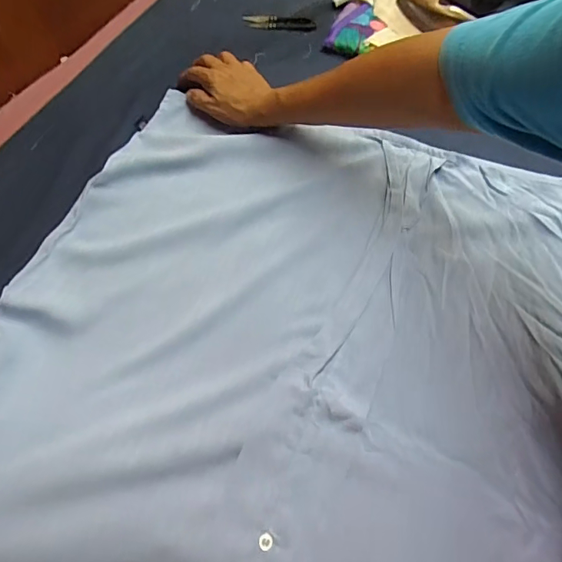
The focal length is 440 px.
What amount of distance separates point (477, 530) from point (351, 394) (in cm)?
12.9

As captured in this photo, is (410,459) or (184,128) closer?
(410,459)

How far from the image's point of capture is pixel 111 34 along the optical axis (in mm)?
600

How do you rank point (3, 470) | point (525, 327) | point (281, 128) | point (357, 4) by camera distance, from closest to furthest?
point (3, 470) < point (525, 327) < point (281, 128) < point (357, 4)

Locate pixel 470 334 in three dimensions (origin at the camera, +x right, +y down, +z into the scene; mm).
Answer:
(174, 48, 405)

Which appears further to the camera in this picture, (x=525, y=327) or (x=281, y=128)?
(x=281, y=128)

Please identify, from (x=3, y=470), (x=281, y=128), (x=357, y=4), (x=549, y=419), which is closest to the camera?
(x=3, y=470)

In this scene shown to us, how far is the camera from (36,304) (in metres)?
0.41

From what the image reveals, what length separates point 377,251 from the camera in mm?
435

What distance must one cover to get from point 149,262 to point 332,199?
197mm

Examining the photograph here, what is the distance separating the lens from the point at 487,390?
0.38 m

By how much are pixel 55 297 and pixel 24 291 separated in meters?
0.03

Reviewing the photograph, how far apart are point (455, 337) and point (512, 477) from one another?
11.7 centimetres

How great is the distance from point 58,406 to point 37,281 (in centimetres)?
12.9

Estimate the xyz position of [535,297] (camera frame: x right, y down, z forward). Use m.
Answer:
(0.241, 0.015, 0.416)

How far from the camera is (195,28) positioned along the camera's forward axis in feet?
2.08

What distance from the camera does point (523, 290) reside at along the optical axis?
419 mm

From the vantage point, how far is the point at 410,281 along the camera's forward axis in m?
0.43

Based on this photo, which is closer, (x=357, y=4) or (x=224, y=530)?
(x=224, y=530)

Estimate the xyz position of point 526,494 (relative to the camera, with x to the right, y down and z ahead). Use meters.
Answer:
(0.187, 0.162, 0.342)

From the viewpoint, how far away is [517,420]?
364 mm

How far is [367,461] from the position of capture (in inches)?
13.88

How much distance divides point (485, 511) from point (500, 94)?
299mm
